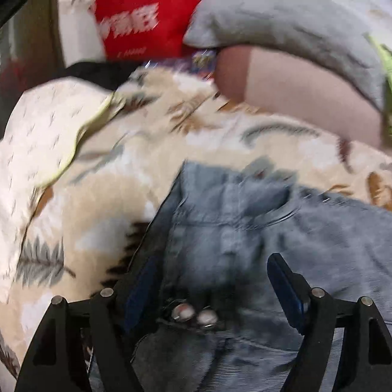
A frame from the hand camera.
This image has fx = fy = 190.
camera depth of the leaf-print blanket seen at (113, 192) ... 7.4 inches
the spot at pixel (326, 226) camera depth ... 6.8 inches
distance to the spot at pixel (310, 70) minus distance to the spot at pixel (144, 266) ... 9.3 inches
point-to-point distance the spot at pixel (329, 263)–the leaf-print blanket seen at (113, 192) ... 9.3 inches
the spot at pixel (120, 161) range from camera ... 8.3 inches
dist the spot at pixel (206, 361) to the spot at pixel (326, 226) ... 7.3 inches
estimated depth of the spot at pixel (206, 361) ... 3.9 inches
